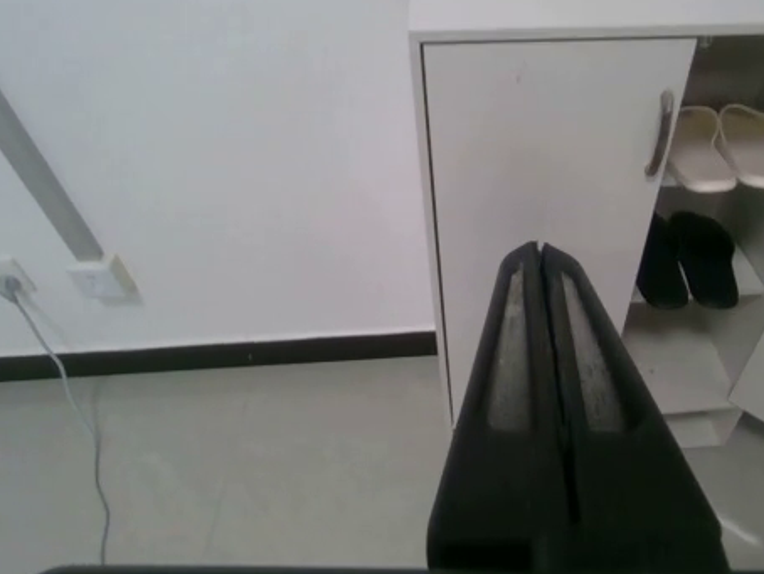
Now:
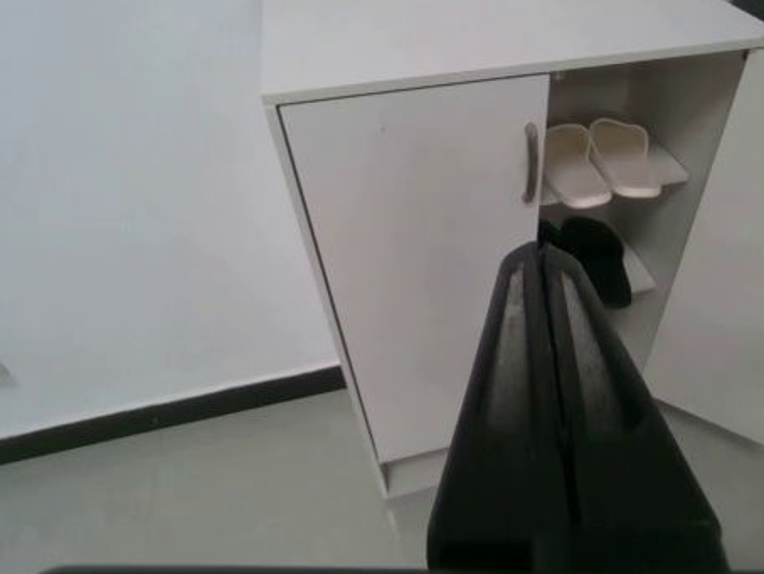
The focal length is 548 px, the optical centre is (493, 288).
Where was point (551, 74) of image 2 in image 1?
[698, 40]
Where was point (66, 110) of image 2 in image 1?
[221, 49]
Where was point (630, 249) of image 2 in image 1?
[739, 249]
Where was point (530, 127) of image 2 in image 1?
[667, 94]
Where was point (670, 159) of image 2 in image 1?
out of view
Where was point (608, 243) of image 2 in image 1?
[718, 240]
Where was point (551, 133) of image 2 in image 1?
[678, 114]
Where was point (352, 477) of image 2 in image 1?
[424, 440]
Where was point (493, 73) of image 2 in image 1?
[640, 31]
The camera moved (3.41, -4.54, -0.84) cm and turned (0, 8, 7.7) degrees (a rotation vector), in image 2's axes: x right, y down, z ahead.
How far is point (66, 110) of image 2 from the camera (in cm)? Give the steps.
In image 1: (221, 49)
Lens distortion: small
Without the rotation = (221, 49) rotated by (0, -8, -7.7) degrees = (84, 75)
Shift in y = 75 - 110 = -35 px
Pixels from centre = 75 - 288 = -213 px
Depth = (focal length * move down - pixels from centre * move ahead) / shift = (548 * (-4.54) - (-213) * (-0.84)) / (-35) = (-2487.92 - 178.92) / (-35) = -2666.84 / (-35) = 76.2 cm
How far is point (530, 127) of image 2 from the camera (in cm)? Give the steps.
In image 1: (667, 94)
Lens distortion: small
Without the rotation = (667, 94) rotated by (0, -8, -7.7) degrees = (560, 84)
Shift in y = 84 - 127 = -43 px
Pixels from centre = 84 - 288 = -204 px
Depth = (focal length * move down - pixels from centre * move ahead) / shift = (548 * (-4.54) - (-204) * (-0.84)) / (-43) = (-2487.92 - 171.36) / (-43) = -2659.28 / (-43) = 61.8 cm
